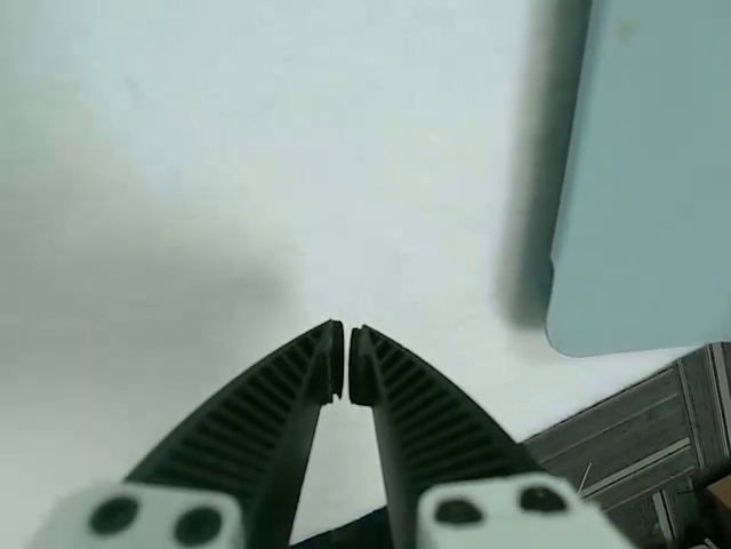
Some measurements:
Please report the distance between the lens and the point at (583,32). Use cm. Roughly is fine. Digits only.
15
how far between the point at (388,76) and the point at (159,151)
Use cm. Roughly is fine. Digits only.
6
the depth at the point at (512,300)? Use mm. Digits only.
173
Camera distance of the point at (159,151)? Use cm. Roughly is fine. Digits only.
14
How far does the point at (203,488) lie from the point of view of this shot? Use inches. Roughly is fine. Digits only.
3
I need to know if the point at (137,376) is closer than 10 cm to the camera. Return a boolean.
False
